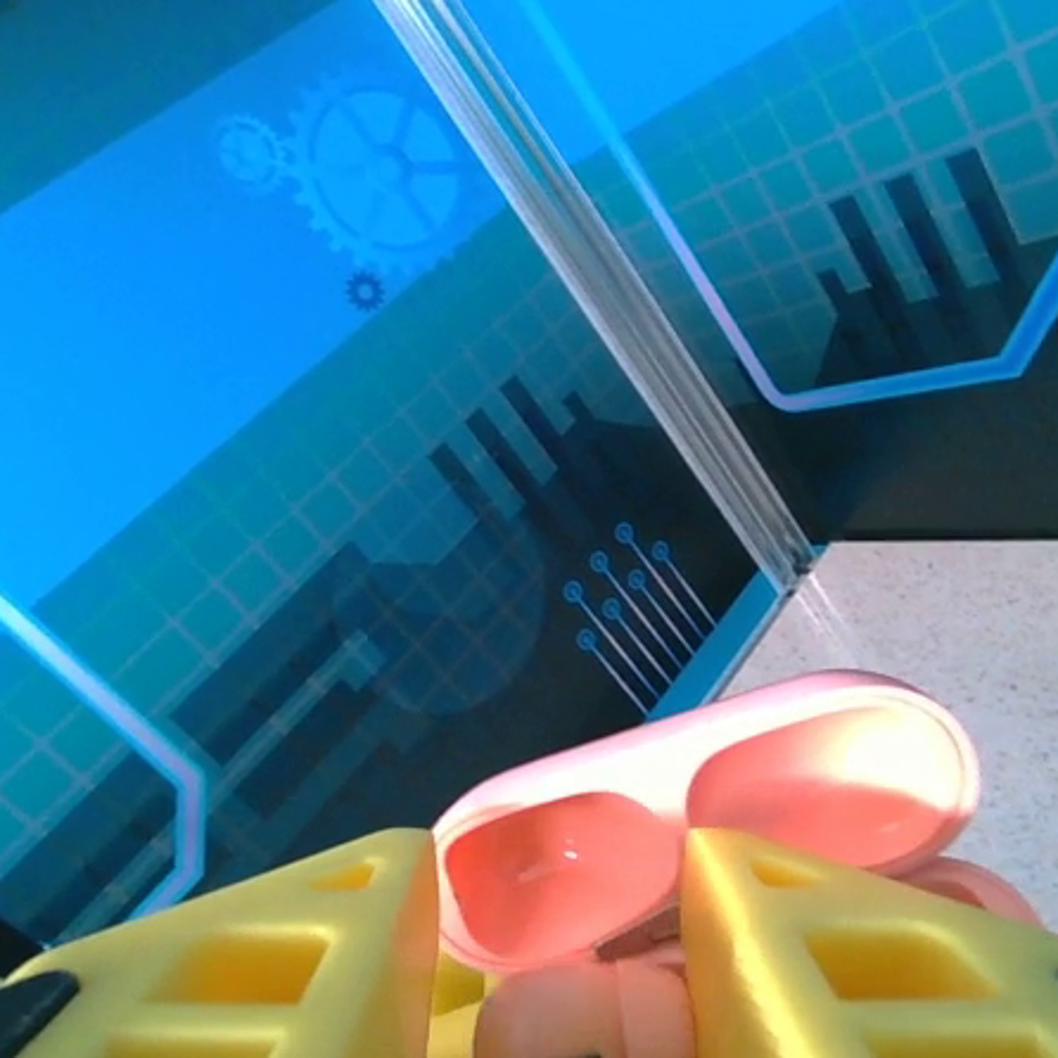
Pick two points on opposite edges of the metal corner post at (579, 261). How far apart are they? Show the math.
Physical size ≈ 5.5 cm
Edges: (560, 275), (615, 238)
Size in the image = √((615 − 560)² + (275 − 238)²) = 66 px
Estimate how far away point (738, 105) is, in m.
0.618
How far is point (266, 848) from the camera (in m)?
0.649
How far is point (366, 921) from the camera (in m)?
0.071
